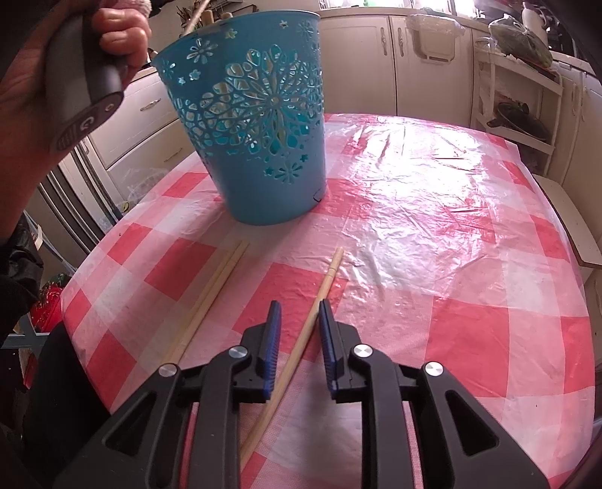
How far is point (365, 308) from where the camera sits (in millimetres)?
126

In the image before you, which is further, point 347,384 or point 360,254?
point 360,254

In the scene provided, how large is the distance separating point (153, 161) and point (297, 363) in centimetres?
125.9

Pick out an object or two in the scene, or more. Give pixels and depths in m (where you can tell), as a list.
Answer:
- single chopstick [323,285]: 0.142 m
- red-checked table [432,233]: 0.152 m
- bench [572,222]
- basket [260,124]: 0.124 m

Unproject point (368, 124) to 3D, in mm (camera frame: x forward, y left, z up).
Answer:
(312, -106, 200)

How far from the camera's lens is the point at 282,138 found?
0.14m

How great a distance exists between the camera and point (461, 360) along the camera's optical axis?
3.53 inches

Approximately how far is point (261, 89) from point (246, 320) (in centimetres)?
13.7

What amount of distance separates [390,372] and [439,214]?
0.484 feet

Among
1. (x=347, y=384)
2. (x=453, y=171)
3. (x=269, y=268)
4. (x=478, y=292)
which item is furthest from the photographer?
(x=453, y=171)

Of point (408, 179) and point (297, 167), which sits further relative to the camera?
point (408, 179)

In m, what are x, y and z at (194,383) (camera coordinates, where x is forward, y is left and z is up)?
(0.063, 0.036, -0.044)

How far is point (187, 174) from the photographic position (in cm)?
30.0

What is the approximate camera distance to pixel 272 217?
18.5 centimetres

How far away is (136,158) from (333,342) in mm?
1236

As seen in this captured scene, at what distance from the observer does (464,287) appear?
0.386 feet

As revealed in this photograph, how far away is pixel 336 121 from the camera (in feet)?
1.10

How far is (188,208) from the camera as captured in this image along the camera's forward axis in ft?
0.78
